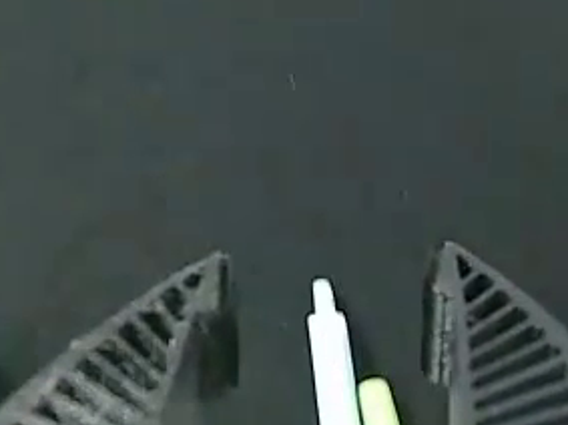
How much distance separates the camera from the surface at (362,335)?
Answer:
10.3 in.
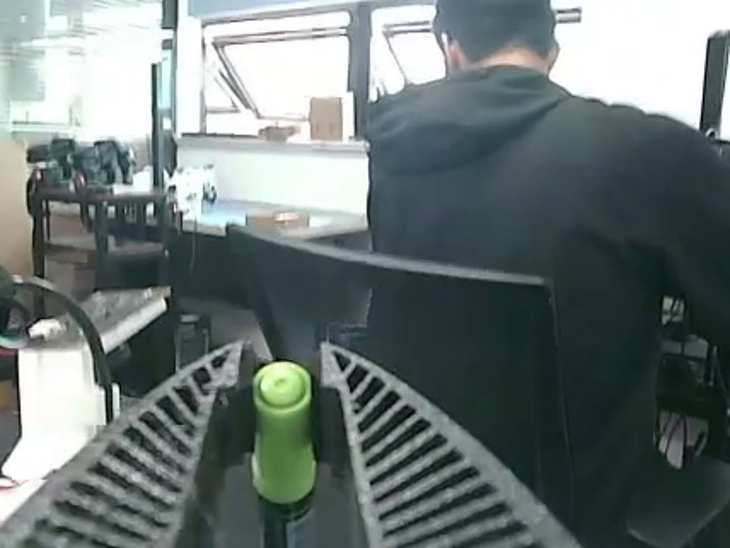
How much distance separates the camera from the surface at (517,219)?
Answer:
32.0 in.
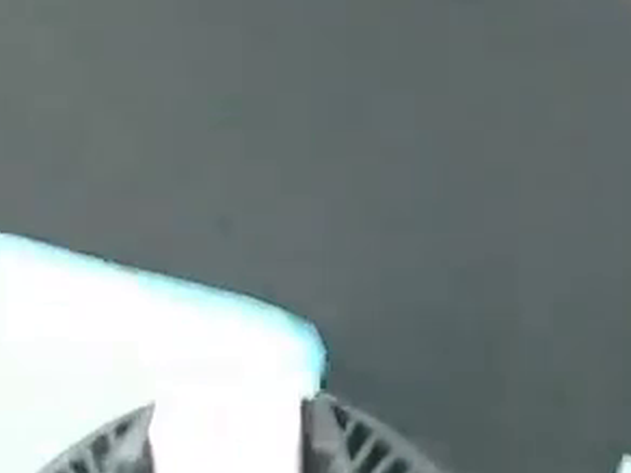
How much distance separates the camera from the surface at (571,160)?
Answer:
15.1 in.
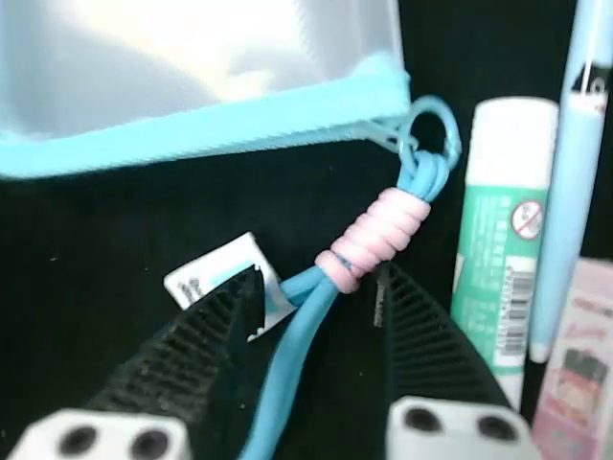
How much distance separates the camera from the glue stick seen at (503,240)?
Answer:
4.6 in.
